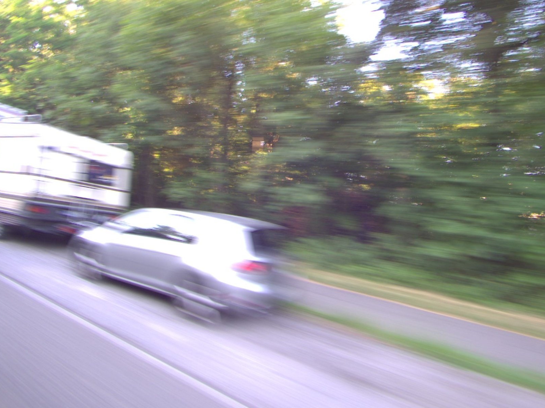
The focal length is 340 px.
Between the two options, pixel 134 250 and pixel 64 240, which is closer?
pixel 134 250

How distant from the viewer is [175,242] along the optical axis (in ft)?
16.5

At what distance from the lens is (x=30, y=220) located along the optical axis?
7.82 meters

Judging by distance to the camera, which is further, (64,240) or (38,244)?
(64,240)

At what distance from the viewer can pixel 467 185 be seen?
7.32 meters

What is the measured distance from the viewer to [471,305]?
698 centimetres

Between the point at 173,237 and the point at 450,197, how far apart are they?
19.7 ft

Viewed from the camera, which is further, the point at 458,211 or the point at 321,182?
the point at 321,182

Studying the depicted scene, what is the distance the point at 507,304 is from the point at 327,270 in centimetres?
419

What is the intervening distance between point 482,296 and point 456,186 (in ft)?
7.94

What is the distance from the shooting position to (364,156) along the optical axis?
10.0 metres

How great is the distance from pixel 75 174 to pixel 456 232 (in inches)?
352

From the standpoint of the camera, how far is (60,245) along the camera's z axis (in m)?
9.04

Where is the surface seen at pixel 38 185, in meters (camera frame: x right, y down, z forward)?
(-5.11, -0.38, 7.71)

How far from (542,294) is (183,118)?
12.2 metres

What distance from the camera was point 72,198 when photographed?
8.32m

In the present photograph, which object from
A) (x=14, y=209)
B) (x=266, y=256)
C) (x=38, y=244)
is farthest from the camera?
(x=38, y=244)

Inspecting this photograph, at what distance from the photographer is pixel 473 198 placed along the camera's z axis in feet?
24.1

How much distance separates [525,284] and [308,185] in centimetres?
611

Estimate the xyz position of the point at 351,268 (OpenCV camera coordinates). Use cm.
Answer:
(215, 167, 895)

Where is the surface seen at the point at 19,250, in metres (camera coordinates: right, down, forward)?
(-5.58, 1.00, 7.79)

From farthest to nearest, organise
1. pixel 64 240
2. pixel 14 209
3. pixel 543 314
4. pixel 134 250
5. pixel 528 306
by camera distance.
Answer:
pixel 64 240
pixel 14 209
pixel 528 306
pixel 543 314
pixel 134 250

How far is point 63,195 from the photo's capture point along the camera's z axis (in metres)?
8.12
